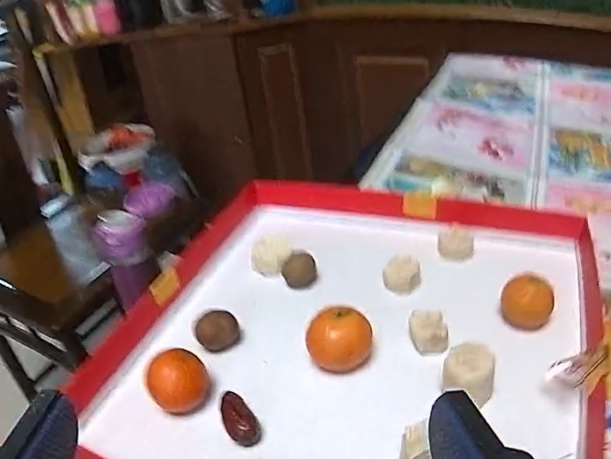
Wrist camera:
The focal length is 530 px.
Query: The orange @ (178, 381) is fixed in place; which horizontal direction should the tray @ (594, 359) be shifted to reach it?
Result: Left.
Query: Do you think the orange @ (178, 381) is too wide for the gripper fingers if they open to 70 mm? (yes/no)
Result: No.
